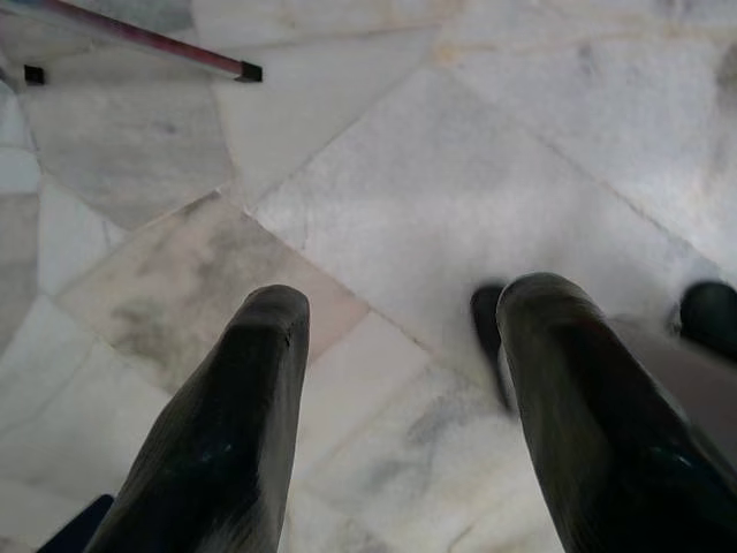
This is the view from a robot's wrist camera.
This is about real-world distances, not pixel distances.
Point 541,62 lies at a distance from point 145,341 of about 0.70m.
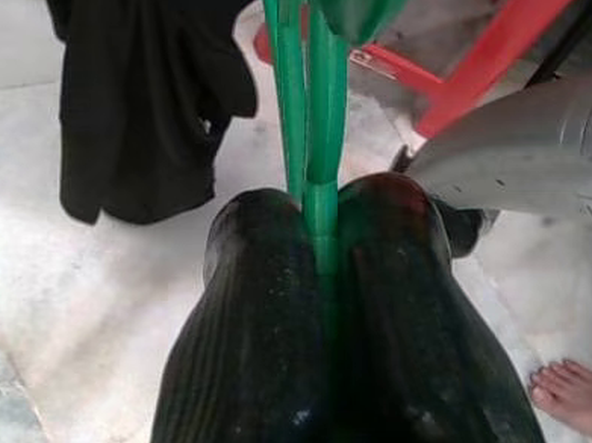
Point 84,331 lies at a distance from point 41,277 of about 0.09m.
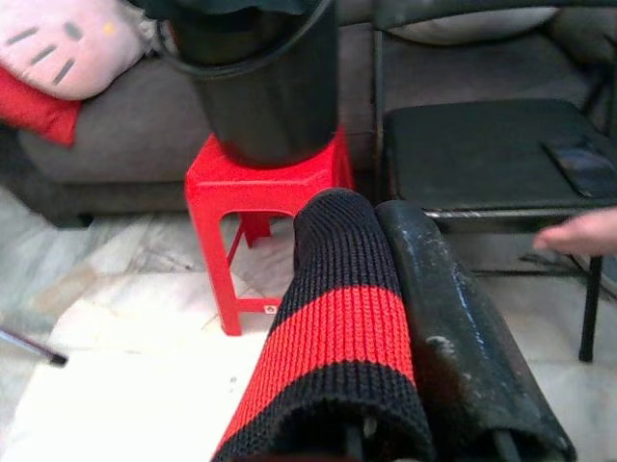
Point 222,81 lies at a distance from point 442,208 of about 0.39m.
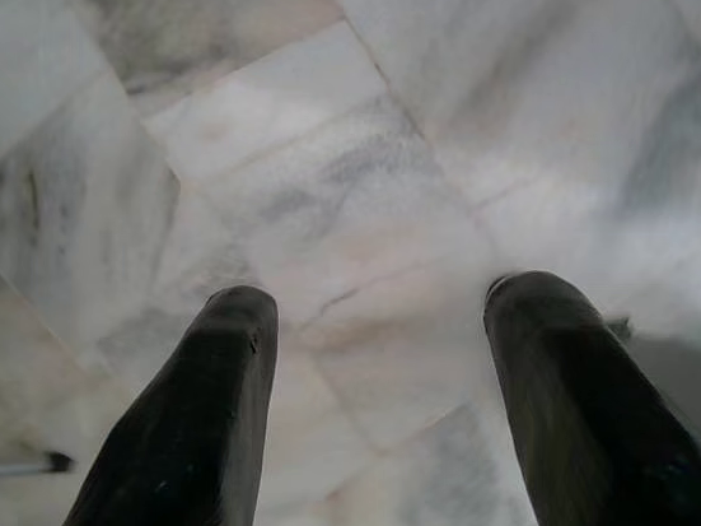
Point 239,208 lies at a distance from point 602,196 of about 0.45m.
